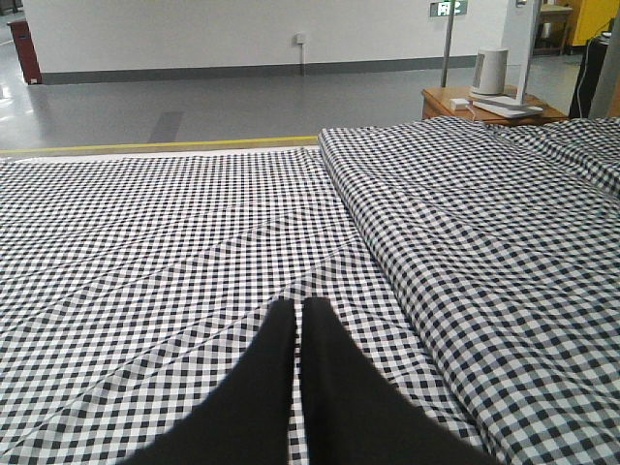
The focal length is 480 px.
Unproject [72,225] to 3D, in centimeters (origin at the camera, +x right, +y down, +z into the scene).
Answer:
(-52.7, 3.0, 111.2)

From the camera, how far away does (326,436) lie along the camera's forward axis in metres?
0.067

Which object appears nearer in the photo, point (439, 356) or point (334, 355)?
point (334, 355)

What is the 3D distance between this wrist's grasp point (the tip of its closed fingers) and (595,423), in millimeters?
537

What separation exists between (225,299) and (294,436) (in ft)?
0.993

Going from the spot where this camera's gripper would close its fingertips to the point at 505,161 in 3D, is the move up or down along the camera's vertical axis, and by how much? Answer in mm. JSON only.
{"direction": "up", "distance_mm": 150}

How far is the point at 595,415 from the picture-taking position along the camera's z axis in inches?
20.46

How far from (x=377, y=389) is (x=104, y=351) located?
2.492 feet

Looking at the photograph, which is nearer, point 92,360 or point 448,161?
point 92,360

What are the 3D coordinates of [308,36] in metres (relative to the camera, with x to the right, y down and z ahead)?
(0.078, -1.724, 4.710)

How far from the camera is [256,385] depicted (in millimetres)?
78

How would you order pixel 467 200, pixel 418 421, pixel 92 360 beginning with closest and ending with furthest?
pixel 418 421 → pixel 92 360 → pixel 467 200

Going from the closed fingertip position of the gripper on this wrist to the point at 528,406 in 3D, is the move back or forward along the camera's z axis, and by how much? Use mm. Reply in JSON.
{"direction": "forward", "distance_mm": 419}

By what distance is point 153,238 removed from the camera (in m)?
1.044

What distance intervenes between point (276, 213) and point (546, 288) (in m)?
0.601

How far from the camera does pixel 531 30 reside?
170.2cm

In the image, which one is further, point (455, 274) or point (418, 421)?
point (455, 274)

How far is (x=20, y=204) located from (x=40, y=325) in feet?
1.767

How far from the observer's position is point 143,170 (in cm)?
139.3

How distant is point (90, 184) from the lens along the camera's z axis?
1316 mm

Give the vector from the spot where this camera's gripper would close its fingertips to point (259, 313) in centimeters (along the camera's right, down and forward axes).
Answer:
(-7.0, 14.0, 68.2)

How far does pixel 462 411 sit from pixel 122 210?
2.900ft

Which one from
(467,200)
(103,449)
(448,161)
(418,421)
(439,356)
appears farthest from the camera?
(448,161)

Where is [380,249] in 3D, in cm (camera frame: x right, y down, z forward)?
(15.0, 7.0, 89.9)

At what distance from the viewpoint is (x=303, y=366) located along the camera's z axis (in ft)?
0.334

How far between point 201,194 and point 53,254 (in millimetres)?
373

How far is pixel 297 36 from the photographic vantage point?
15.418 feet
